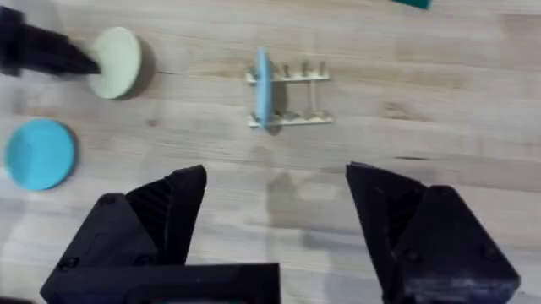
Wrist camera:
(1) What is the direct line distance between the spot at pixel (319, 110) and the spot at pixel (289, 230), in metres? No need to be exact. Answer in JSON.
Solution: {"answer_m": 0.19}
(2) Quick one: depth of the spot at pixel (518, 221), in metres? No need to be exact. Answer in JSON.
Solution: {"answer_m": 0.44}
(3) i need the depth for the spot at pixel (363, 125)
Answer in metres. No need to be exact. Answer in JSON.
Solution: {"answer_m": 0.47}
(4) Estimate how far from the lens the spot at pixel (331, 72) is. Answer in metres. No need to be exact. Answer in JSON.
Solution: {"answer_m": 0.49}
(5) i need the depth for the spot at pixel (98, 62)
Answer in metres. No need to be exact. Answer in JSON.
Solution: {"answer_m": 0.49}
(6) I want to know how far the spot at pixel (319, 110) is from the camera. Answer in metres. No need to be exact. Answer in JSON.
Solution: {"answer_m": 0.48}
